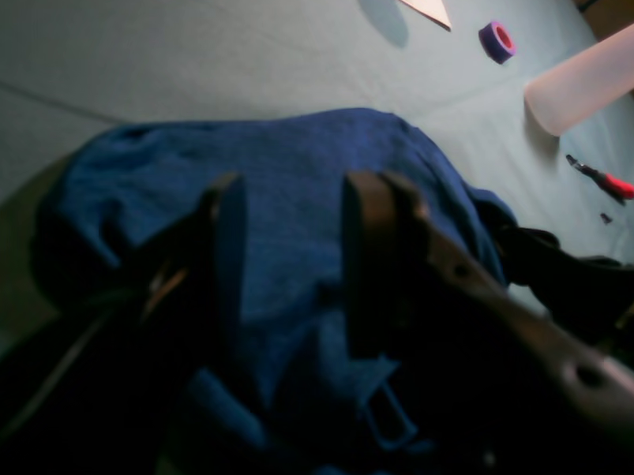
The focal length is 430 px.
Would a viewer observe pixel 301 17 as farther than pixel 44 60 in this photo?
Yes

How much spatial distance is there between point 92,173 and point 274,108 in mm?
129

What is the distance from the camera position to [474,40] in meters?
0.508

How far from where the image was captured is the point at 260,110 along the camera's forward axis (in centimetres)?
25.9

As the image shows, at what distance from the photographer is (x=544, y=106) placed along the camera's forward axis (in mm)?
528

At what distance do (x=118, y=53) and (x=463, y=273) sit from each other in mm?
210

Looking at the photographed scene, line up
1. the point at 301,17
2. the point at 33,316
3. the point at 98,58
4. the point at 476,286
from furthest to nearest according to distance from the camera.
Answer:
the point at 301,17 > the point at 98,58 > the point at 33,316 > the point at 476,286

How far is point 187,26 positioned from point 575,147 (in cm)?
52.9

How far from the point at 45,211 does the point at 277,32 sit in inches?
8.00

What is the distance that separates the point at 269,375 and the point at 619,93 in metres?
0.535

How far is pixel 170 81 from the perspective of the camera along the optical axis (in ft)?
0.749

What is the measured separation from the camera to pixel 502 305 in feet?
0.238

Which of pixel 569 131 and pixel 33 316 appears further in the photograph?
pixel 569 131

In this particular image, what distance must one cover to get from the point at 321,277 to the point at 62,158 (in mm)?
122

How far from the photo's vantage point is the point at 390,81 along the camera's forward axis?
360 millimetres

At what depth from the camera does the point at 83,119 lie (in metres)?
0.191

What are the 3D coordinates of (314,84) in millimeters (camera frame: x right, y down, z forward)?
(-2, -106, 300)

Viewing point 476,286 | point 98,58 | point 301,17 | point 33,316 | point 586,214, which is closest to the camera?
point 476,286

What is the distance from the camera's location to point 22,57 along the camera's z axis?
186 mm

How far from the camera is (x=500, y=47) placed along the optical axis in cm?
51.2

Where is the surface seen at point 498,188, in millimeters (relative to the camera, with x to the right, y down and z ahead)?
(169, -46, 403)

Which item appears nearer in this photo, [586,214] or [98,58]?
[98,58]

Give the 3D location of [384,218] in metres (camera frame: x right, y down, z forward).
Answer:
(0.015, -0.004, 0.094)
